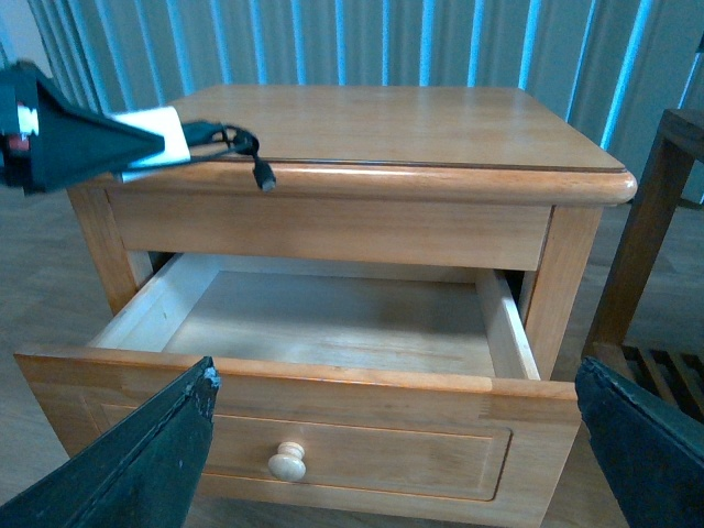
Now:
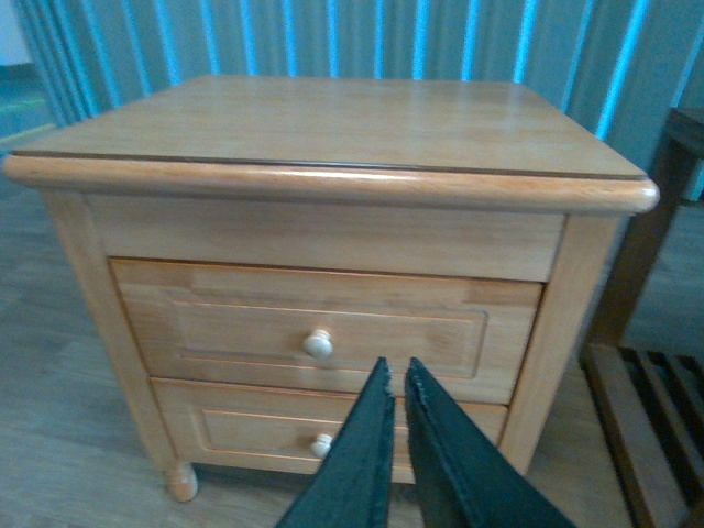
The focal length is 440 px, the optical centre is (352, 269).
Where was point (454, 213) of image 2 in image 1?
[448, 206]
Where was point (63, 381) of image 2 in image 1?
hidden
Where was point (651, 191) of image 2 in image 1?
[630, 183]
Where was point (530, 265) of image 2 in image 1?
[521, 255]
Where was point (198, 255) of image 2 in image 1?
[211, 248]
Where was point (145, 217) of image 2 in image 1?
[163, 212]
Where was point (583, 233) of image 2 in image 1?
[569, 224]
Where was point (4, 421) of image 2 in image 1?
[26, 416]
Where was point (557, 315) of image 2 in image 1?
[548, 303]
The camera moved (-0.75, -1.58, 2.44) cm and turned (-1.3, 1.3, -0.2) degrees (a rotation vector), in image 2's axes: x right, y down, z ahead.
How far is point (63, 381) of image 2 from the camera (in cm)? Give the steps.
Match in image 1: hidden, so can't triangulate
Estimated depth ≈ 80.0 cm
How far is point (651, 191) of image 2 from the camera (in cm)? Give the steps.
Match in image 1: (630, 183)
Lens distortion: small
Without the rotation = (630, 183) rotated by (1.3, -1.3, 0.2) degrees = (618, 175)
Parallax in x = 618 − 651 = -33 px
Pixels from centre = 618 − 352 = 266 px
Depth = (focal length × move right − pixels from centre × move ahead) ÷ parallax = (440 × (-0.75) − 266 × 2.44) ÷ (-33) = (-330 − 649.04) ÷ (-33) = -979.04 ÷ (-33) = 29.7 cm
